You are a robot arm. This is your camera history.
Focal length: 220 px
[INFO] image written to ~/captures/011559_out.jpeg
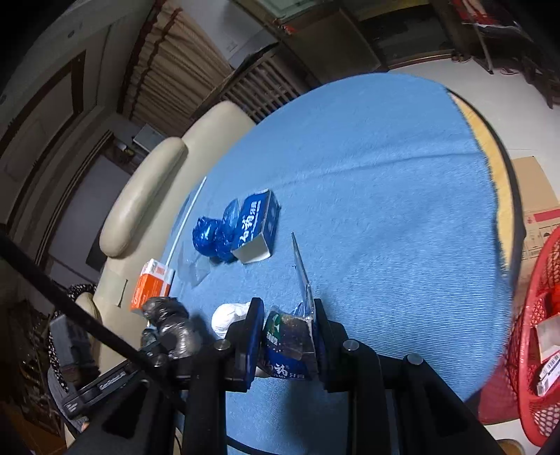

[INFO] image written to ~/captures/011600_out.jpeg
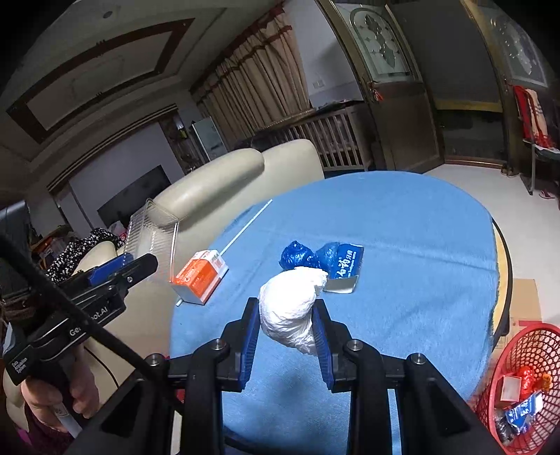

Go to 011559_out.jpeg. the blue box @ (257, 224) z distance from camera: 25.4 cm.
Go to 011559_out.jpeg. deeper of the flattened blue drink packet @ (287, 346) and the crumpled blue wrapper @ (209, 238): The crumpled blue wrapper.
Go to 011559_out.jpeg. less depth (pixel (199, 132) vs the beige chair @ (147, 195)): The beige chair @ (147, 195).
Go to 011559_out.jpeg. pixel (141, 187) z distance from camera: 60.6 cm.
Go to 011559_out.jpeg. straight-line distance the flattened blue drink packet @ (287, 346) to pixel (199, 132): 91.6 cm.
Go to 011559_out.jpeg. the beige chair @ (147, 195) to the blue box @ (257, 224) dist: 59.0 cm.
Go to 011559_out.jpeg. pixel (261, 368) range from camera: 9.1 cm.
